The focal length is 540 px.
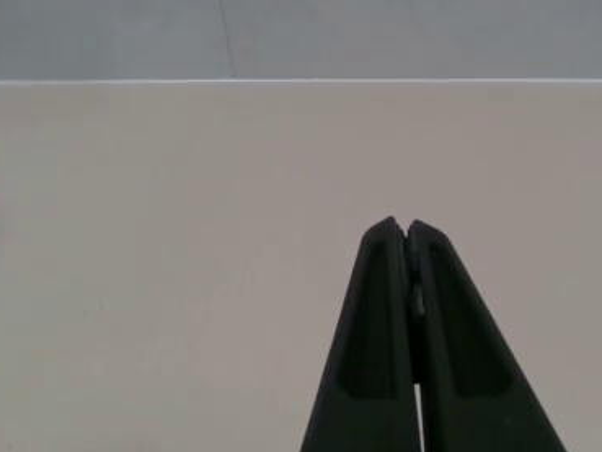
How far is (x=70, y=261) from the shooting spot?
0.487 m

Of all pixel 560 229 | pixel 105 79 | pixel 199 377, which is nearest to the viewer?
pixel 199 377

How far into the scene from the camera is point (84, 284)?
46.1 centimetres

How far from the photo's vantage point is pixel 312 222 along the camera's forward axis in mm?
497

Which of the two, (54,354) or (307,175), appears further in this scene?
(307,175)

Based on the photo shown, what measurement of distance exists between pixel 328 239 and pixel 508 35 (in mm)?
415

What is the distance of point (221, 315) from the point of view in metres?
0.420

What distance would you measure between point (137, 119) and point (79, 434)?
42.3 cm

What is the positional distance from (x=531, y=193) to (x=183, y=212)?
1.114ft

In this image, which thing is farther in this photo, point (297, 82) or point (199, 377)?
point (297, 82)

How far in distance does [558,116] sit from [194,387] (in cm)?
52.1

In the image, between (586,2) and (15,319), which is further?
(586,2)

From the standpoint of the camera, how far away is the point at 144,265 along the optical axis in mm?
473

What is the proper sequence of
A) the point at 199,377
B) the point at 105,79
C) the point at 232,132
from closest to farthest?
the point at 199,377 → the point at 232,132 → the point at 105,79

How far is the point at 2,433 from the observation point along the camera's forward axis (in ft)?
1.186

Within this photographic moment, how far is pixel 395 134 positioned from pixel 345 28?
0.192m

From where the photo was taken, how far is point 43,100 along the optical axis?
2.448ft

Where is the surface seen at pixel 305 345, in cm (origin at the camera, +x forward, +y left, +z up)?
(38.9, -0.4, -8.8)

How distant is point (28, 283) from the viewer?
47.0cm

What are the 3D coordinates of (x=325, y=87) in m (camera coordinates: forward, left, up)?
(0.717, -0.034, 0.183)

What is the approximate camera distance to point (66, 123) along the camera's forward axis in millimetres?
692

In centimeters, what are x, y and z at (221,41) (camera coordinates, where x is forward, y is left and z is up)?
(73.8, 10.3, 24.4)

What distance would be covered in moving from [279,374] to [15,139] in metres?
0.478
